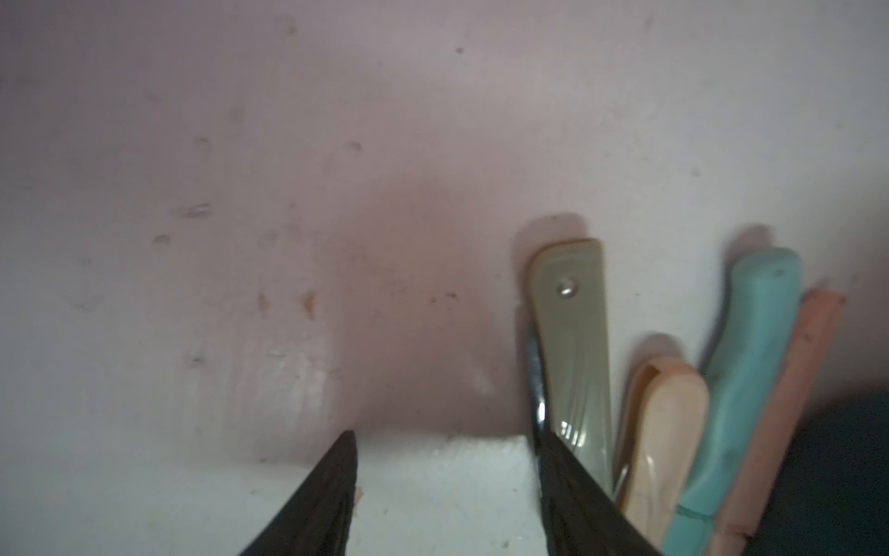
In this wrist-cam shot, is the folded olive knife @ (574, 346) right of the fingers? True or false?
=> true
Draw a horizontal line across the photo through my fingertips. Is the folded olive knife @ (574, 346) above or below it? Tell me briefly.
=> In the photo, the folded olive knife @ (574, 346) is above the fingertips.
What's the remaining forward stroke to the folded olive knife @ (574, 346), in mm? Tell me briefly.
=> The axial distance from the jaws to the folded olive knife @ (574, 346) is 8 mm.
